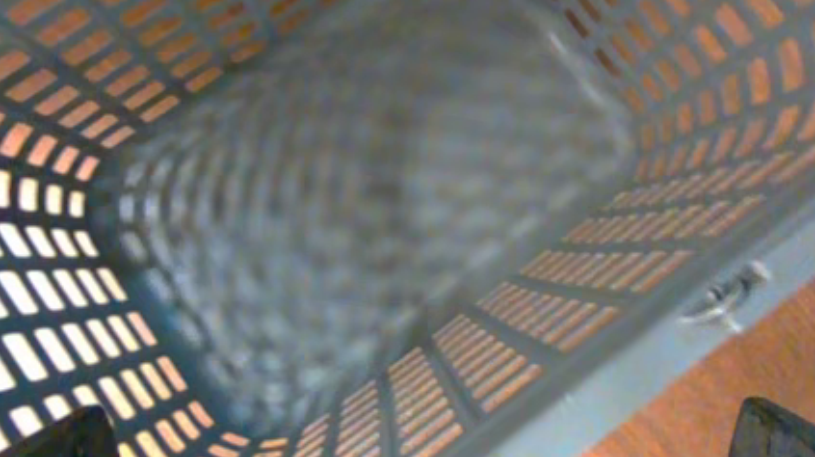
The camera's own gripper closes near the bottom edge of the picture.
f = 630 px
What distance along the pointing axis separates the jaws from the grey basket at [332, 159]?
Still 352mm.
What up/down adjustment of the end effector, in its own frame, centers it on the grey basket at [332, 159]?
It's 90mm down in the gripper's frame.
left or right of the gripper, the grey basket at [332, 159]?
Left, no doubt.
